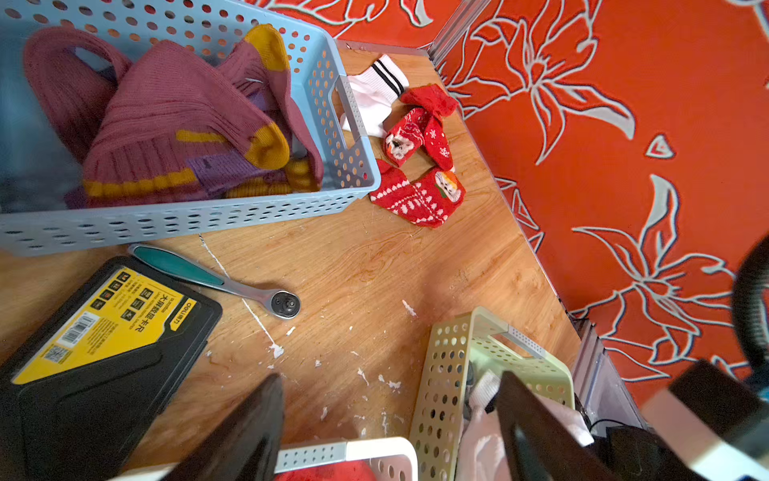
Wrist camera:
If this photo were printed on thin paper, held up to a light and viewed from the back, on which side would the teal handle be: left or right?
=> right
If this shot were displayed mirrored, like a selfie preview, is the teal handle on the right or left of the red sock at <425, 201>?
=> right
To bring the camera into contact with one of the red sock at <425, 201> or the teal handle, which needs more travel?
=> the red sock
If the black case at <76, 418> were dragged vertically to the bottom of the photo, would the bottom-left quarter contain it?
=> yes
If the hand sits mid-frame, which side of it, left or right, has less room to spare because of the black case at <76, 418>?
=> left
